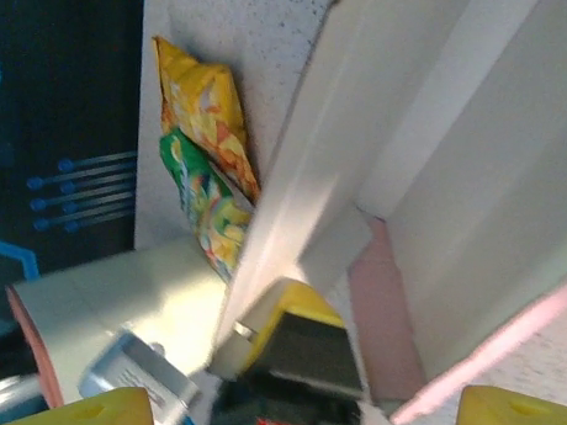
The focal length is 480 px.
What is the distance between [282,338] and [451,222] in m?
0.112

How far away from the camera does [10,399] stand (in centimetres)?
80.8

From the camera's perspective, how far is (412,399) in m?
0.206

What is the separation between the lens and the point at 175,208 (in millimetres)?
602

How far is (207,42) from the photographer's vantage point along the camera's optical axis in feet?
1.470

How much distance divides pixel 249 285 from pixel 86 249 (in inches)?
23.76

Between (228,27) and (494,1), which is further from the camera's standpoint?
(228,27)

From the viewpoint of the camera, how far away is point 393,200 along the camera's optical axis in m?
0.322

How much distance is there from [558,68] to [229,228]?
0.923 feet

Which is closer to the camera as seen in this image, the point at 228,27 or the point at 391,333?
the point at 391,333

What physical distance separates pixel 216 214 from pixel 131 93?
26.5 centimetres

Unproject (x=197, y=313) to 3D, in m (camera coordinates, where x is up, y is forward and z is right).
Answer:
(-0.105, 0.496, -0.088)

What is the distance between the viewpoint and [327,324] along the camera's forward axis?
23.9cm

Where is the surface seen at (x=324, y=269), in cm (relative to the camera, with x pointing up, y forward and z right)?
(-3.4, 28.5, 2.5)

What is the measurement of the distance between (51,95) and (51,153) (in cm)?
7.9

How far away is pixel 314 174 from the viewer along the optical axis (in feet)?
0.618

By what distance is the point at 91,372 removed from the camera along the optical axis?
18.9cm

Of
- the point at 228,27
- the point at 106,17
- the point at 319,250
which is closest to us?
the point at 319,250

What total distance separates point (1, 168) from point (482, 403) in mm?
623

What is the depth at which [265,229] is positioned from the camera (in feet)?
0.585

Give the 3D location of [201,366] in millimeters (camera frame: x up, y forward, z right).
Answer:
(-172, 532, -91)

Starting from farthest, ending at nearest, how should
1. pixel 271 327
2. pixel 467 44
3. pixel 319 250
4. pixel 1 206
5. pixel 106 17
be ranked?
pixel 1 206 > pixel 106 17 > pixel 319 250 > pixel 467 44 > pixel 271 327

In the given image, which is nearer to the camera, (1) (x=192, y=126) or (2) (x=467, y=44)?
(2) (x=467, y=44)
